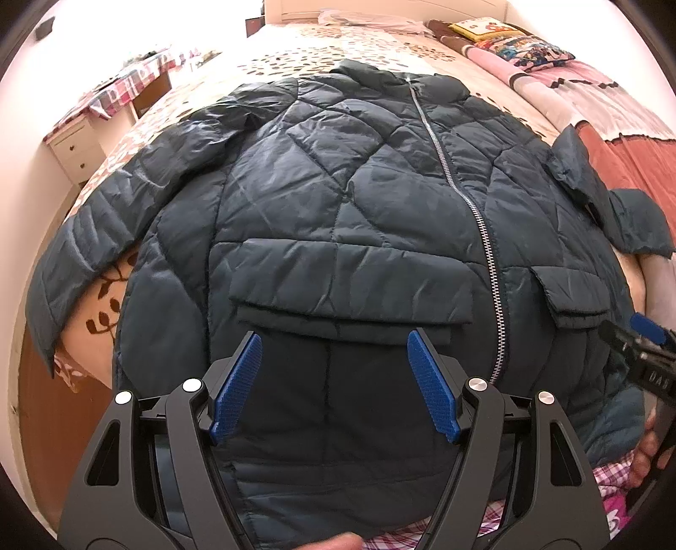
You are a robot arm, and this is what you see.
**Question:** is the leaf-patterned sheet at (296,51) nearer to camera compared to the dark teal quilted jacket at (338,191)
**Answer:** nope

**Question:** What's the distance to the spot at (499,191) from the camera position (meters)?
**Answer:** 0.211

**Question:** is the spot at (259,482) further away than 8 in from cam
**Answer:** nope

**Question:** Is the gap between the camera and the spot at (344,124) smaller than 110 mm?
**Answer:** nope

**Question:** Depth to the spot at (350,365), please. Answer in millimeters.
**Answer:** 141

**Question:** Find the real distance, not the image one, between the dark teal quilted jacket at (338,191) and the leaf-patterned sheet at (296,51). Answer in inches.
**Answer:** 27.6

